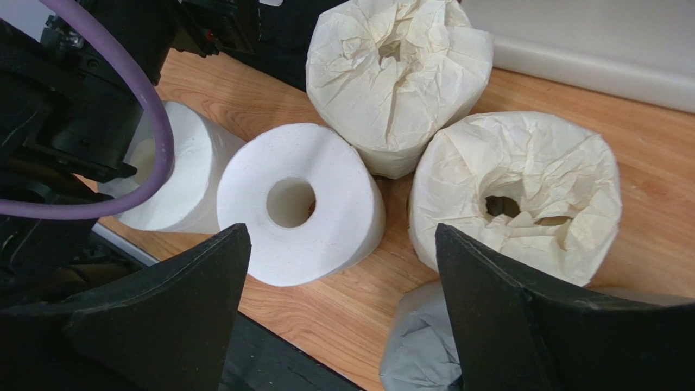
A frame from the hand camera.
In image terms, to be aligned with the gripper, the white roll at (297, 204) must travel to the right.
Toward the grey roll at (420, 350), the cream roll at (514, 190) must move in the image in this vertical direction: down.
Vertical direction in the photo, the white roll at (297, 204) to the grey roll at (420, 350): down.
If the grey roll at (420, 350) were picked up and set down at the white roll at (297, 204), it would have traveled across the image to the left.
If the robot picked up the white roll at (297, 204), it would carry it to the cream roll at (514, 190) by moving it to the right in the frame.
